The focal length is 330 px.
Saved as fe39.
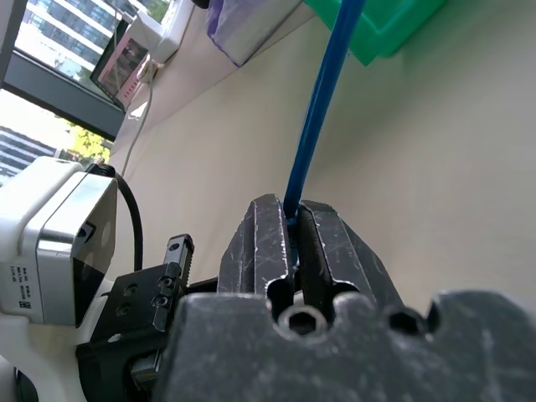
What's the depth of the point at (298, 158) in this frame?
roughly 8.6 cm
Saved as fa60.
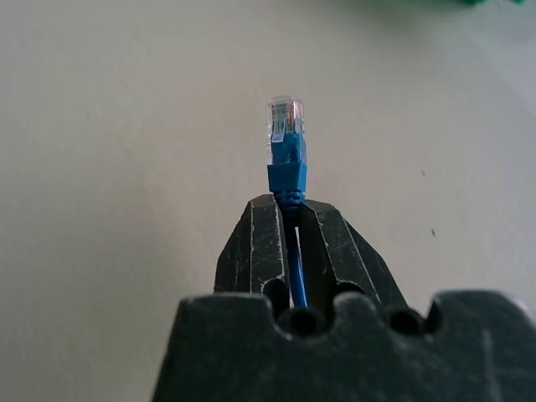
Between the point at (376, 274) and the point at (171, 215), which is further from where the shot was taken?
the point at (171, 215)
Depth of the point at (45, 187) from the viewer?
roughly 13.6 cm
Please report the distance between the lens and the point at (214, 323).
roughly 5.4 cm
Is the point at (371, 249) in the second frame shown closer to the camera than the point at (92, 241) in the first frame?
yes
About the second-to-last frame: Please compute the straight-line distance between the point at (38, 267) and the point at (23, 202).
roughly 2.1 cm
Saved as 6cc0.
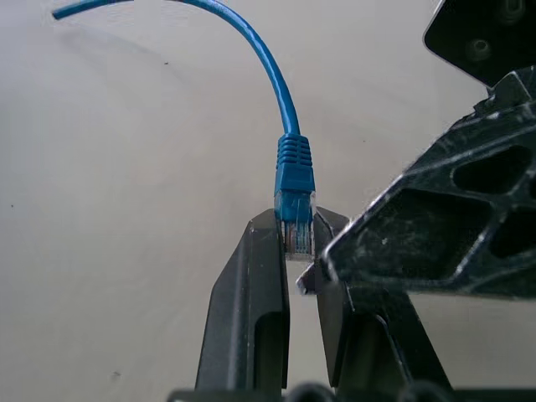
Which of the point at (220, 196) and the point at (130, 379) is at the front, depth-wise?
the point at (130, 379)
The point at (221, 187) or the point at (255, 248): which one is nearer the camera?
the point at (255, 248)
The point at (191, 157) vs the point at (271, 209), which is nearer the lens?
the point at (271, 209)
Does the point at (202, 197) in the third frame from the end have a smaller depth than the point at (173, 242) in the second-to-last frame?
no
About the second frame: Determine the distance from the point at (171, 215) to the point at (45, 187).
roughly 5.4 cm
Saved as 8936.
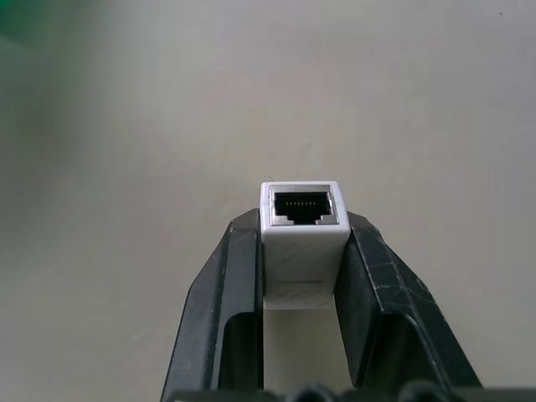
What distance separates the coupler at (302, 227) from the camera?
roughly 7.6 cm
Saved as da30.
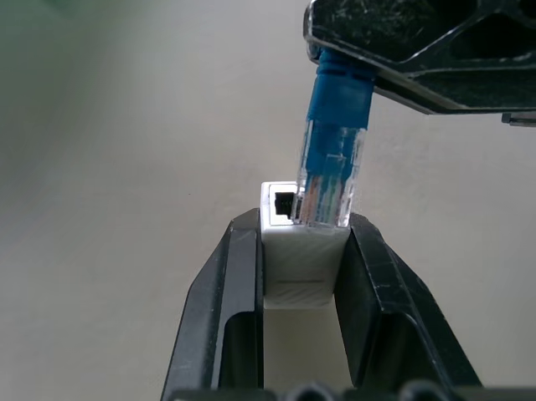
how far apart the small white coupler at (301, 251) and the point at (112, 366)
roughly 6.3 cm
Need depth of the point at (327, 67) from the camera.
roughly 6.4 cm
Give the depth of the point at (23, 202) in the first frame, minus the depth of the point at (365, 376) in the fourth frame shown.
3.1 cm
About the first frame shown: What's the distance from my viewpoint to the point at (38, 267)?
roughly 9.3 cm
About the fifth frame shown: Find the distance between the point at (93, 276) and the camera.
roughly 9.9 cm
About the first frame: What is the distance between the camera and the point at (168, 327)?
roughly 12.1 cm
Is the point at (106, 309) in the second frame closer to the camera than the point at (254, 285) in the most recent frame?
no
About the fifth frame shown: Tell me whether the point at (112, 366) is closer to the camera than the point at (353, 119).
no
